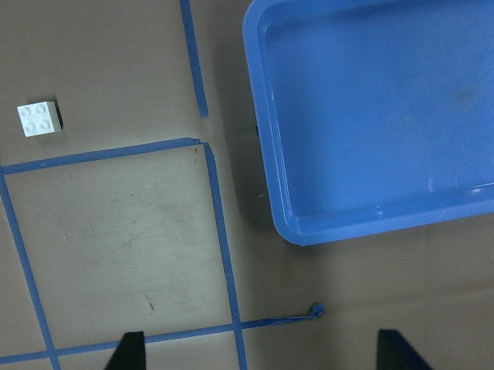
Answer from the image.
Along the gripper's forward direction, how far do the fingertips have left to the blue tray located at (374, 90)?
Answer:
27.6 centimeters
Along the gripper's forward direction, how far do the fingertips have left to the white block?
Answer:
25.4 centimeters
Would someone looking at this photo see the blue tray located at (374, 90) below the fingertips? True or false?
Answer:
false
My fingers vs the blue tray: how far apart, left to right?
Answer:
right by 14.0 centimeters
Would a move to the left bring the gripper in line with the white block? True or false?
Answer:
true
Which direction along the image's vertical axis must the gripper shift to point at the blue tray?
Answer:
up
